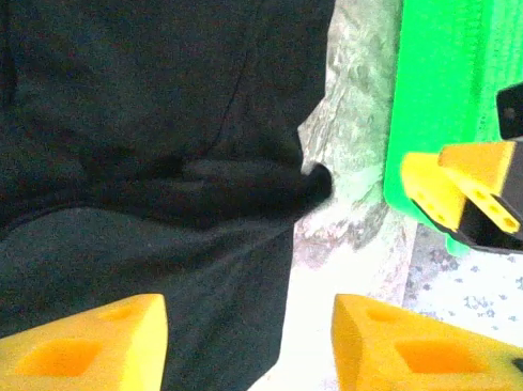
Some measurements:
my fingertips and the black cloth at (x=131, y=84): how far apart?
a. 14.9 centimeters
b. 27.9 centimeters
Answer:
a
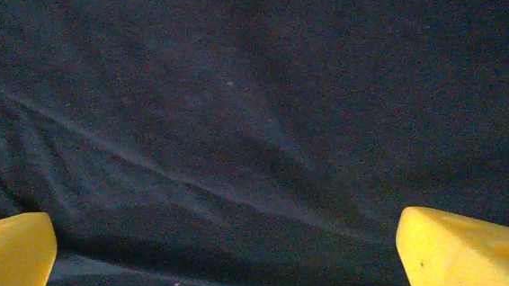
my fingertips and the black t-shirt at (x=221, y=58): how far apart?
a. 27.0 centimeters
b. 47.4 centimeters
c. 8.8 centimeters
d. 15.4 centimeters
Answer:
c
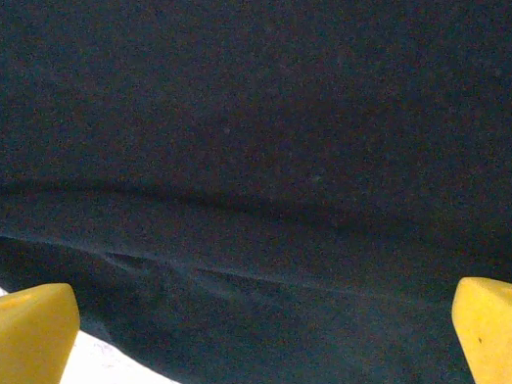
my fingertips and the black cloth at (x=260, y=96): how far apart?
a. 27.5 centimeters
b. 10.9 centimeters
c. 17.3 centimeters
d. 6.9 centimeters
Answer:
b
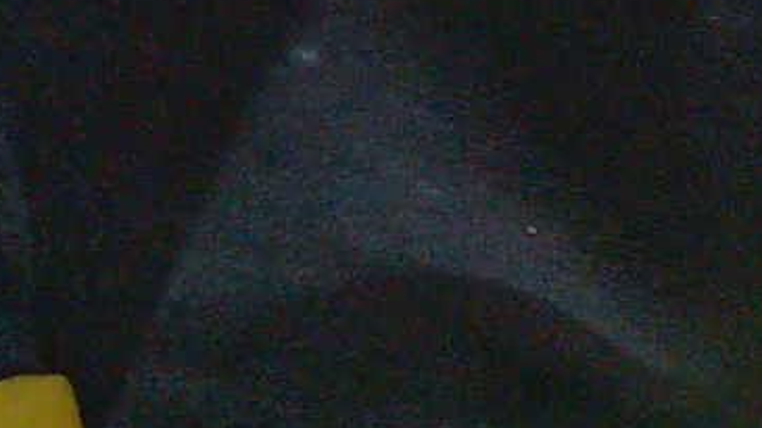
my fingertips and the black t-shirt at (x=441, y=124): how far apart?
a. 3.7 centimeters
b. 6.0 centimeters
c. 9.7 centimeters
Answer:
a
